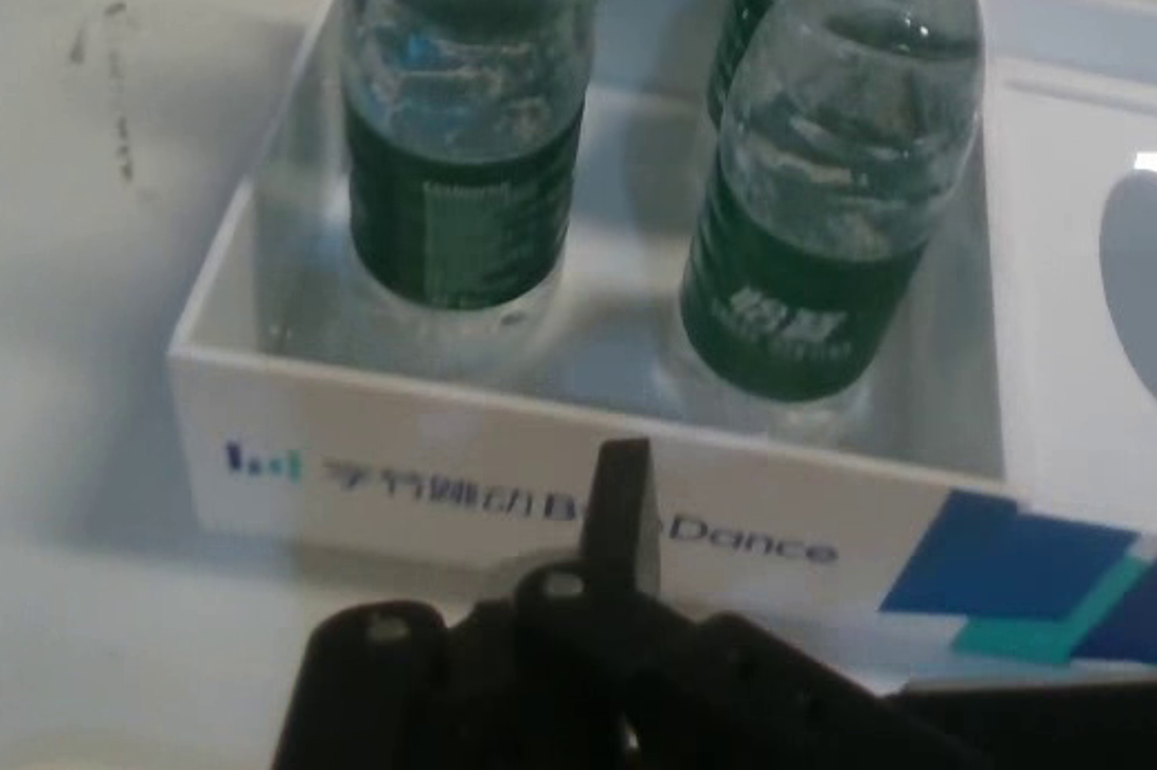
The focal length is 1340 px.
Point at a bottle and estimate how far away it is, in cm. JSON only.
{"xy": [853, 112], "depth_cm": 30.0}
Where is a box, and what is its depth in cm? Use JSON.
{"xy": [1044, 504], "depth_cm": 31.9}
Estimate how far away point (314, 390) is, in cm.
30.1
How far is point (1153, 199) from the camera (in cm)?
39.1
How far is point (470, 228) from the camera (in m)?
0.337
